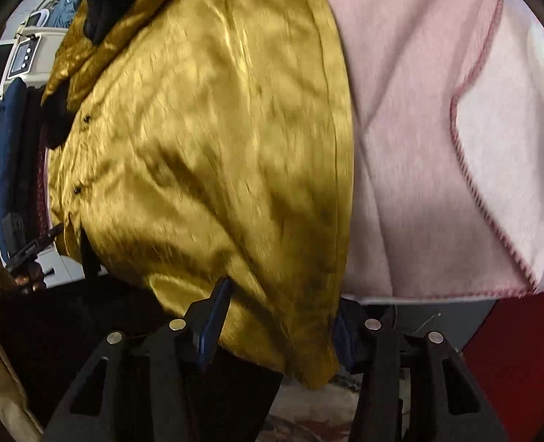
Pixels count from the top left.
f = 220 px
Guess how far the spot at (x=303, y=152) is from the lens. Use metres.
Roughly 0.087 metres.
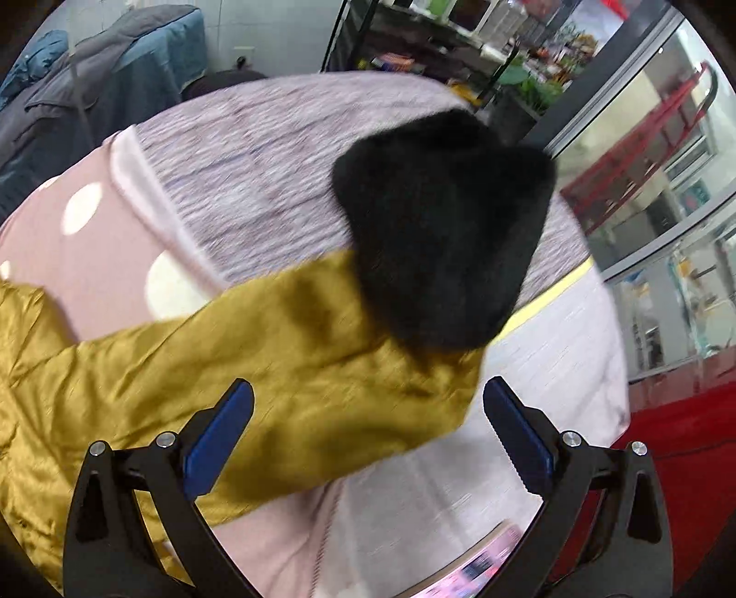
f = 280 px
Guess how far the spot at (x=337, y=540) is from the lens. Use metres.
Roughly 0.131 metres.
